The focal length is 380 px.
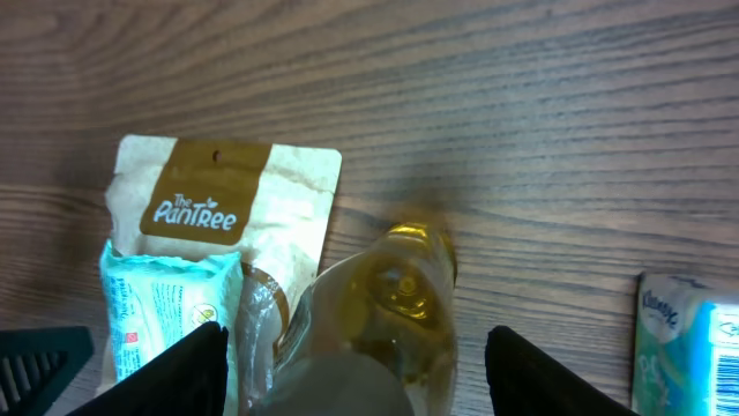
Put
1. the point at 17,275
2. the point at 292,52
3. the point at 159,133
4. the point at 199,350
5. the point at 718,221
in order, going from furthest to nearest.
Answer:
1. the point at 17,275
2. the point at 159,133
3. the point at 292,52
4. the point at 718,221
5. the point at 199,350

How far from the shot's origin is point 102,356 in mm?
265

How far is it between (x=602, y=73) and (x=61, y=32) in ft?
1.16

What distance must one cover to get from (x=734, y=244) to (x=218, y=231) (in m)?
0.26

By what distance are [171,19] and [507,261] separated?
0.26 metres

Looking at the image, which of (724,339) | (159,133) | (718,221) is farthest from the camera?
(159,133)

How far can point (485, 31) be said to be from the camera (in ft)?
0.65

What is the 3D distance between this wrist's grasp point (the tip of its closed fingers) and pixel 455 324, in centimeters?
12.7

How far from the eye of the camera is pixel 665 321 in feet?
0.51

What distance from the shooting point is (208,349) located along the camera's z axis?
0.275 ft

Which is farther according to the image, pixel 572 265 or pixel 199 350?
pixel 572 265

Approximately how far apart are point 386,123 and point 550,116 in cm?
8.6

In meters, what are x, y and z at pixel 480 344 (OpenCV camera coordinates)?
(0.063, 0.076, 0.205)

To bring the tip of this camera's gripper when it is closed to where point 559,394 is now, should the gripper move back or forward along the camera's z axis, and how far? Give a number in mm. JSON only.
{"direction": "back", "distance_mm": 33}

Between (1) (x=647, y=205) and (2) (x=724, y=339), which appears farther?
(1) (x=647, y=205)

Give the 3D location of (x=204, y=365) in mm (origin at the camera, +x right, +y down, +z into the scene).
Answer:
(-35, 35, 82)

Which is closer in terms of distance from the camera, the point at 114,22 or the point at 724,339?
the point at 724,339

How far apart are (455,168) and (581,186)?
6.4 centimetres

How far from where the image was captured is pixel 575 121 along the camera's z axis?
190 millimetres

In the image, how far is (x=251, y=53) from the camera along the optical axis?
0.23 m

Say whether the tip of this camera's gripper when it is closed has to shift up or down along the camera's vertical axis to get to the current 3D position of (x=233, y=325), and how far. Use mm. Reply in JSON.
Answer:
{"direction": "down", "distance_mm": 25}

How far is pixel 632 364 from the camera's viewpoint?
7.39 inches

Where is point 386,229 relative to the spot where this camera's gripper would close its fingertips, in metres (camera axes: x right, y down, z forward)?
(0.012, -0.022, 0.120)

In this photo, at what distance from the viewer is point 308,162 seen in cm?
22.0

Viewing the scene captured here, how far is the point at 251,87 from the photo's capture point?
0.23 metres

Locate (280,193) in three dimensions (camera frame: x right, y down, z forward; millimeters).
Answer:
(-48, -7, 211)

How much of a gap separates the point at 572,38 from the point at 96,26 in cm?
30.5
